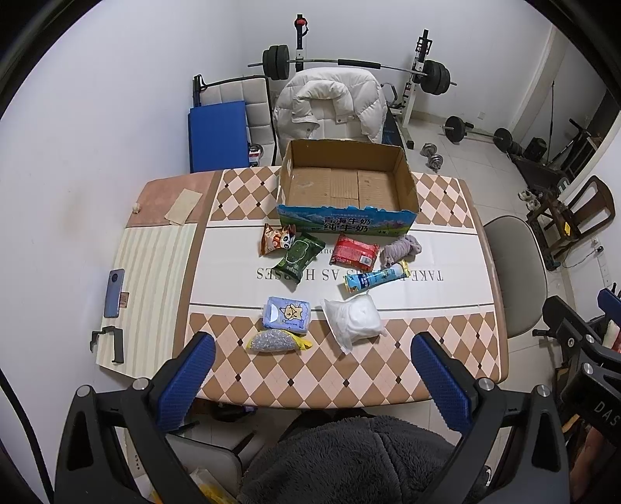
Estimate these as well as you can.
farther one between the white soft bag and the point at column 331, row 76 = point at column 331, row 76
red packet pixel = column 356, row 251
the light blue tissue pack camera range (cm) = 47.7
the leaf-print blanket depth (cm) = Not in view
z offset the point at column 424, row 120 from the point at column 218, row 292 (cm) = 136.0
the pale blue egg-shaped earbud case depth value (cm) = Pale blue egg-shaped earbud case not visible
pixel of the white puffy jacket = column 330, row 104
